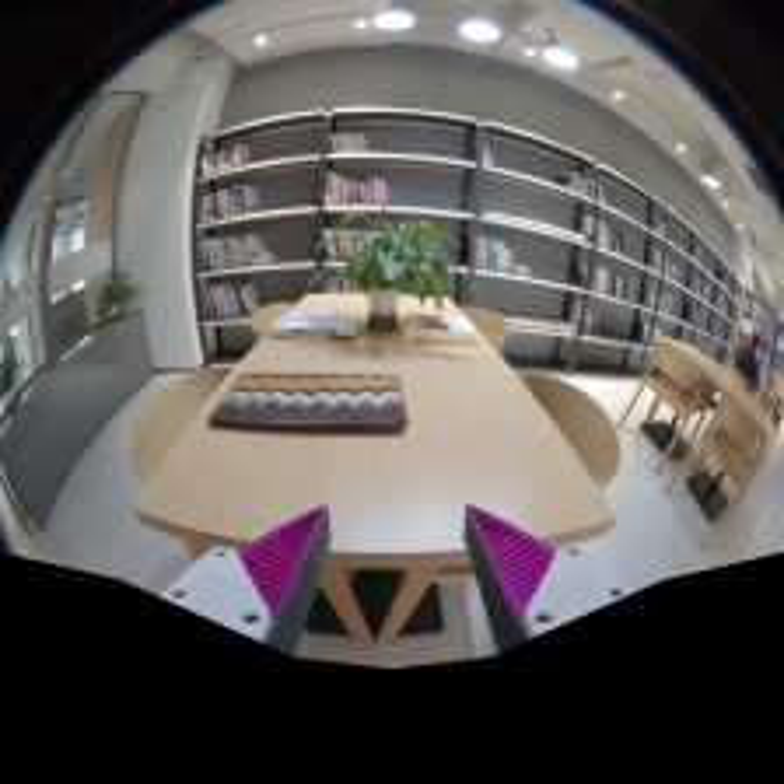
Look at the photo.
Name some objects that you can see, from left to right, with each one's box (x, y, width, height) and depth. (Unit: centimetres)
1. wooden chair: [133, 368, 98, 115], 56.9 cm
2. black metal bookshelf: [192, 105, 554, 269], 220.8 cm
3. zigzag patterned folded cloth: [210, 374, 196, 56], 52.6 cm
4. wooden chair: [252, 301, 42, 39], 120.3 cm
5. book: [270, 308, 90, 32], 86.8 cm
6. green potted plant: [308, 210, 150, 122], 72.2 cm
7. book: [399, 312, 81, 34], 85.6 cm
8. wooden chair: [462, 308, 46, 46], 122.0 cm
9. wooden chair: [522, 371, 98, 119], 63.6 cm

